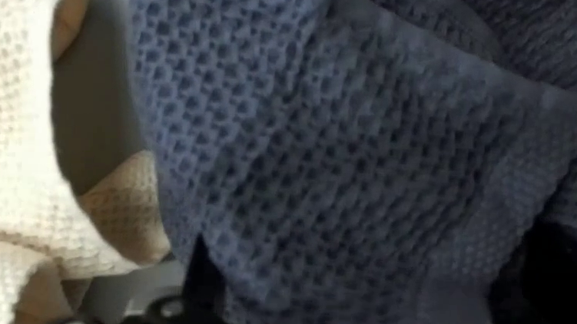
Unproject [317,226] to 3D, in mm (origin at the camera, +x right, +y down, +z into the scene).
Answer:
(6, 14, 126)

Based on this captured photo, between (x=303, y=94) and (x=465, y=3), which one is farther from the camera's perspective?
(x=465, y=3)

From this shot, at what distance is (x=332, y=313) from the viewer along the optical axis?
12.4 centimetres

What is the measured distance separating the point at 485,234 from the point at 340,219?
0.113 feet

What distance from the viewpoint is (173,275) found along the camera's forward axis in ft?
0.759

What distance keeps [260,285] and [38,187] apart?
95mm

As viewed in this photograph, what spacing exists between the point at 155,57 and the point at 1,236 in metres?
0.107

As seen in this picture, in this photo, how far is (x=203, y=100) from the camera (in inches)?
5.04

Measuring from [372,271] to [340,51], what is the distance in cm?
4.9

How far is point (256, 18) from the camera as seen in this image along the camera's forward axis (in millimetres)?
126

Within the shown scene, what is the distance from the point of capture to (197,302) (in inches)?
4.62

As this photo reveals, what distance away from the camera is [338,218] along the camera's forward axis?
126 millimetres

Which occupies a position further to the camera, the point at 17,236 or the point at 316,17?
the point at 17,236

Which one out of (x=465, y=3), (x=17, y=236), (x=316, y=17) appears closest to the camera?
(x=316, y=17)

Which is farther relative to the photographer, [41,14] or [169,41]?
[41,14]

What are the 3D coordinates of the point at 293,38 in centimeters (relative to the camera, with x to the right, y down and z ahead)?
(0.1, -2.7, 12.3)

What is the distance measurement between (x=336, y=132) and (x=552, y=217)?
0.202 feet

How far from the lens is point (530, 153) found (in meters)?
0.132

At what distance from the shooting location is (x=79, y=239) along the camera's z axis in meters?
0.180

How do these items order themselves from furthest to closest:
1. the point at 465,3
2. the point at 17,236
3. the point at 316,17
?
the point at 17,236, the point at 465,3, the point at 316,17

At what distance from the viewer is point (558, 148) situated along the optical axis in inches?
5.27

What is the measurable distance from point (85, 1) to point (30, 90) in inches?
1.54

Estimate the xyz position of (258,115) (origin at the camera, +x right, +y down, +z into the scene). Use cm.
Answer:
(-0.7, -1.0, 12.4)
